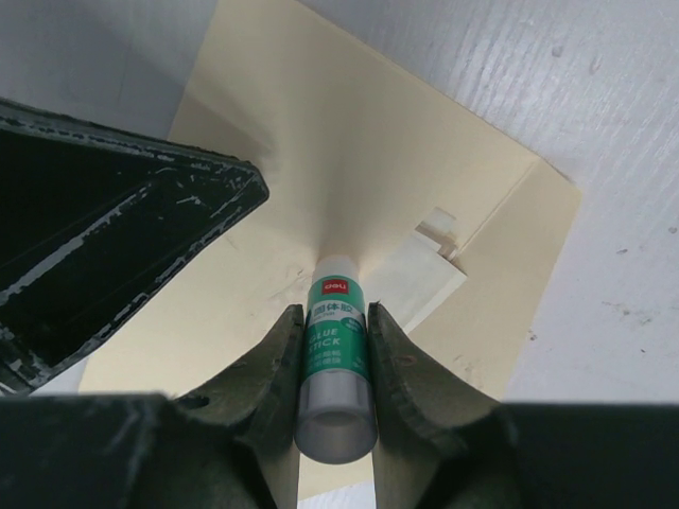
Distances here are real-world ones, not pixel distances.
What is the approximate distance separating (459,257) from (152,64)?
0.12 metres

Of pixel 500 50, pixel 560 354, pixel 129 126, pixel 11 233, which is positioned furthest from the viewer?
pixel 560 354

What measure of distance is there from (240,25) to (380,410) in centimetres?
11.7

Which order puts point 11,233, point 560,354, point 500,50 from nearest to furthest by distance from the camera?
1. point 11,233
2. point 500,50
3. point 560,354

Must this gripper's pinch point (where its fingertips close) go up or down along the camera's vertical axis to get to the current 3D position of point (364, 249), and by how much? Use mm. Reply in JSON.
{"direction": "up", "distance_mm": 20}

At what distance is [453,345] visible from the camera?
191mm

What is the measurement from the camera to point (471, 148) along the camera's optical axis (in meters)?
0.15

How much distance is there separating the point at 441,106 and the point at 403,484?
0.11 metres

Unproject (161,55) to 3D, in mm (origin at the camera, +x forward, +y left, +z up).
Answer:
(144, 57, 63)

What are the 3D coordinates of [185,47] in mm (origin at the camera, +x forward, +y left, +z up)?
(142, 49, 65)

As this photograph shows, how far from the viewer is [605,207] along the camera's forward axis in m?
0.16

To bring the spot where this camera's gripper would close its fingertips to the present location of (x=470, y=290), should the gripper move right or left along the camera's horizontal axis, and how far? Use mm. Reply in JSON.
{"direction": "right", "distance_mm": 53}

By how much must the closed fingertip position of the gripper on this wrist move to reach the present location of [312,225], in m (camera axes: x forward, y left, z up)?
(0.019, 0.008, 0.029)

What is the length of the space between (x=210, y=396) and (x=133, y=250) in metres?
0.07

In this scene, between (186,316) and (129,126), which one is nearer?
(129,126)

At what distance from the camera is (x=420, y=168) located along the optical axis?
15.5cm

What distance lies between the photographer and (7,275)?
0.11 metres

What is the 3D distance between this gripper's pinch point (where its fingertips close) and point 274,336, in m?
0.04

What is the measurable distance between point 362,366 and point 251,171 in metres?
0.07

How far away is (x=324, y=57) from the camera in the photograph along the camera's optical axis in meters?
0.14

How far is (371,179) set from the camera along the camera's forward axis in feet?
0.52

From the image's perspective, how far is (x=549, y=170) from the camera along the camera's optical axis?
15.2cm

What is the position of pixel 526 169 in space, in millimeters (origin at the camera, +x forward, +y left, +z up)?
(152, -63, 29)

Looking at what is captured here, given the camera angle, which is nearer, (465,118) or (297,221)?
(465,118)

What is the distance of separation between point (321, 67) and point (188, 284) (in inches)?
4.02

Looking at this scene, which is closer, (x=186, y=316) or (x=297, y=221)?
(x=297, y=221)

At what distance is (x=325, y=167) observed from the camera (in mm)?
157
